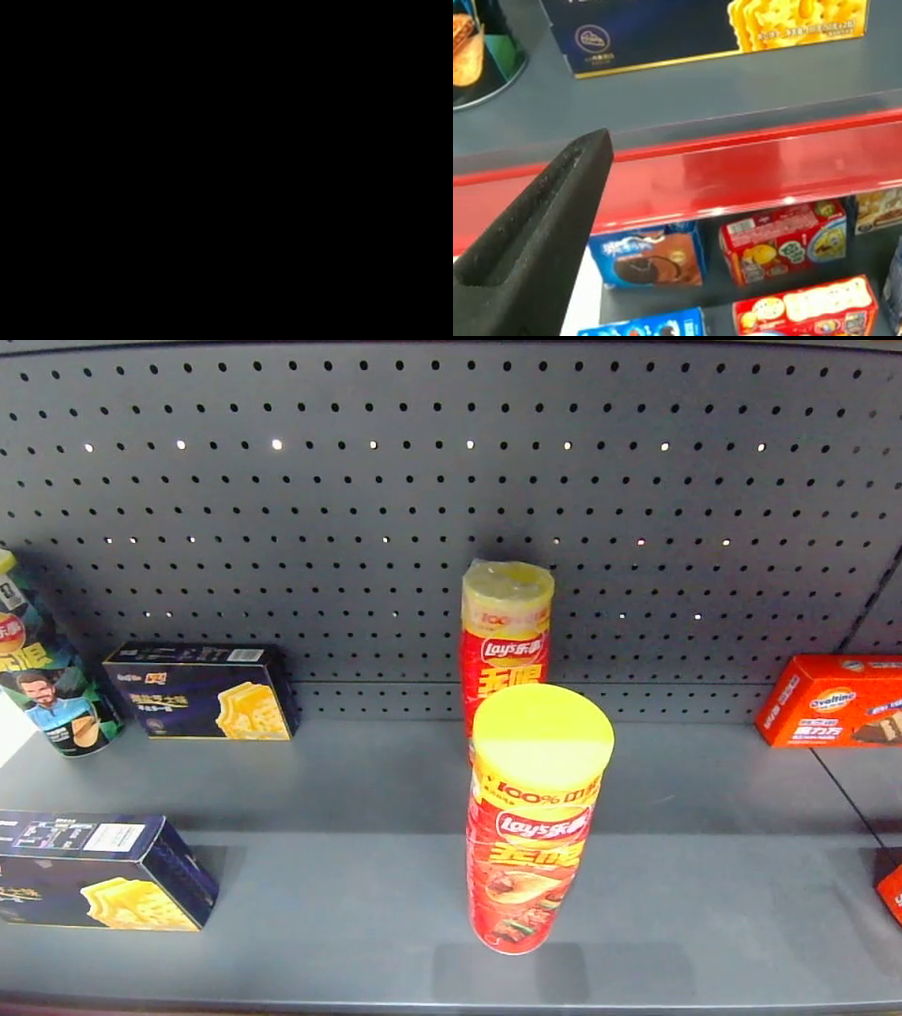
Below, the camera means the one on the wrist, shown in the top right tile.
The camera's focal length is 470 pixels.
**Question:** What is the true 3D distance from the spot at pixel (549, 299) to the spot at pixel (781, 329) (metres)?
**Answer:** 0.355 m

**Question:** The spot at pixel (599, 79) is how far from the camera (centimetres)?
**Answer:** 22.5 cm

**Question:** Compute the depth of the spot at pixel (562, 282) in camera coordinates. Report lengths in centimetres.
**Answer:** 10.0 cm

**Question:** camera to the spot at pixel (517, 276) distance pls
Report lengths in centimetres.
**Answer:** 8.4 cm

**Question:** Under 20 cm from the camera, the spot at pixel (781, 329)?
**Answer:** Nope

